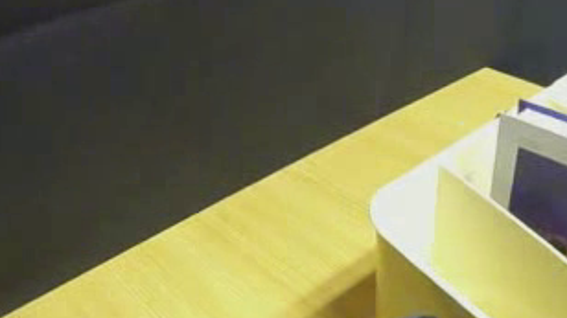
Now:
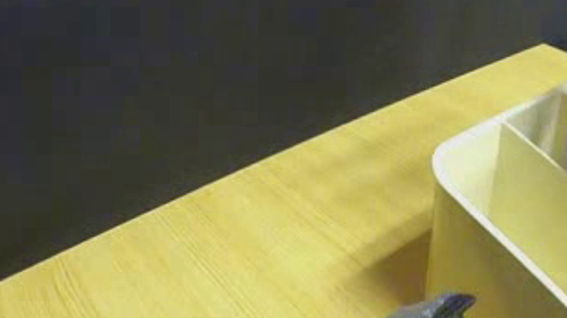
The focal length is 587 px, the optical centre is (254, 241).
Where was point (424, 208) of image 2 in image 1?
[370, 249]
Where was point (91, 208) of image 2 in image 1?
[43, 262]
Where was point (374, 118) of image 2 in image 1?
[318, 157]
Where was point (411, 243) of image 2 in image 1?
[360, 283]
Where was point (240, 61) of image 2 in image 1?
[180, 110]
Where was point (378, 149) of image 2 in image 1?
[323, 188]
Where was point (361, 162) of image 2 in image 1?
[307, 202]
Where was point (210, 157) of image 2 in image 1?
[157, 205]
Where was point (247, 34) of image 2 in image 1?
[185, 83]
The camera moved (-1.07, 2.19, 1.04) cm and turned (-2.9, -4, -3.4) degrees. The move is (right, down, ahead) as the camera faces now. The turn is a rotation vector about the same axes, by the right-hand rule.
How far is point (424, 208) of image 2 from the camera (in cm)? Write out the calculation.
In image 1: (370, 249)
Lens distortion: too large to triangulate
Depth ≈ 61.1 cm
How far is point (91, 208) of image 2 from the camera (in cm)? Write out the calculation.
In image 1: (43, 262)
Lens distortion: too large to triangulate
Depth ≈ 59.2 cm
